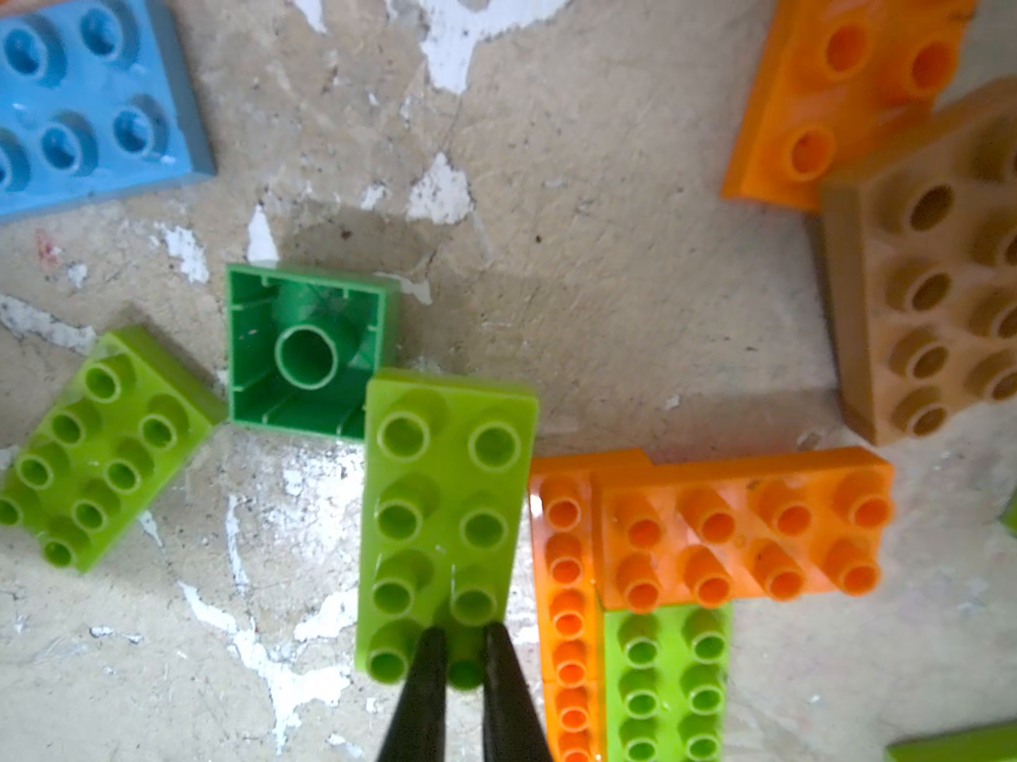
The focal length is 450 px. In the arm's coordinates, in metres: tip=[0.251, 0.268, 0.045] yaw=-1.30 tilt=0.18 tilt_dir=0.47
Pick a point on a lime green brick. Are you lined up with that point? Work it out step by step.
Lime green brick: pixel (444, 497)
Going straight down, the gripper lands at: (465, 545)
Error right in the picture: about -0.004 m
Error up in the picture: about 0.034 m
Picture right, in the arm's axes = (cos(yaw), sin(yaw)) = (cos(-1.30), sin(-1.30)) = (0.267, -0.964)
Picture up, in the arm's axes = (-sin(yaw), cos(yaw)) = (0.964, 0.267)
Move = error right * picture right + error up * picture up = -0.004 * (0.267, -0.964) + 0.034 * (0.964, 0.267) = (0.032, 0.013) m
New position = tip + move = (0.251, 0.268) + (0.032, 0.013) = (0.283, 0.281) m
Length of the move = sqrt(0.032^2 + 0.013^2) = 0.035 m
Lined up (within 0.02 m)? 0.035 >= 0.02, so no
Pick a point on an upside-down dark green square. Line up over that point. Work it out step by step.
Upside-down dark green square: pixel (306, 352)
Going straight down, the gripper lands at: (465, 545)
Error right in the picture: about -0.035 m
Error up in the picture: about 0.056 m
Picture right, in the arm's axes = (cos(yaw), sin(yaw)) = (cos(-1.30), sin(-1.30)) = (0.267, -0.964)
Picture up, in the arm's axes = (-sin(yaw), cos(yaw)) = (0.964, 0.267)
Move = error right * picture right + error up * picture up = -0.035 * (0.267, -0.964) + 0.056 * (0.964, 0.267) = (0.045, 0.049) m
New position = tip + move = (0.251, 0.268) + (0.045, 0.049) = (0.296, 0.317) m
Length of the move = sqrt(0.045^2 + 0.049^2) = 0.067 m
Lined up before moving (within 0.02 m)? 0.067 >= 0.02, so no
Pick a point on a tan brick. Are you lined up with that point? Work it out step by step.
Tan brick: pixel (942, 275)
Going straight down, the gripper lands at: (465, 545)
Error right in the picture: about 0.089 m
Error up in the picture: about 0.074 m
Picture right, in the arm's axes = (cos(yaw), sin(yaw)) = (cos(-1.30), sin(-1.30)) = (0.267, -0.964)
Picture up, in the arm's axes = (-sin(yaw), cos(yaw)) = (0.964, 0.267)
Move = error right * picture right + error up * picture up = 0.089 * (0.267, -0.964) + 0.074 * (0.964, 0.267) = (0.095, -0.066) m
New position = tip + move = (0.251, 0.268) + (0.095, -0.066) = (0.346, 0.202) m
Length of the move = sqrt(0.095^2 + (-0.066)^2) = 0.116 m
Lined up (within 0.02 m)? 0.116 >= 0.02, so no
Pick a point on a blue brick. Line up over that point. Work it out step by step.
Blue brick: pixel (30, 109)
Going straight down, the gripper lands at: (465, 545)
Error right in the picture: about -0.091 m
Error up in the picture: about 0.102 m
Picture right, in the arm's axes = (cos(yaw), sin(yaw)) = (cos(-1.30), sin(-1.30)) = (0.267, -0.964)
Picture up, in the arm's axes = (-sin(yaw), cos(yaw)) = (0.964, 0.267)
Move = error right * picture right + error up * picture up = -0.091 * (0.267, -0.964) + 0.102 * (0.964, 0.267) = (0.074, 0.115) m
New position = tip + move = (0.251, 0.268) + (0.074, 0.115) = (0.325, 0.383) m
Length of the move = sqrt(0.074^2 + 0.115^2) = 0.137 m
Lined up before moving (within 0.02 m)? 0.137 >= 0.02, so no
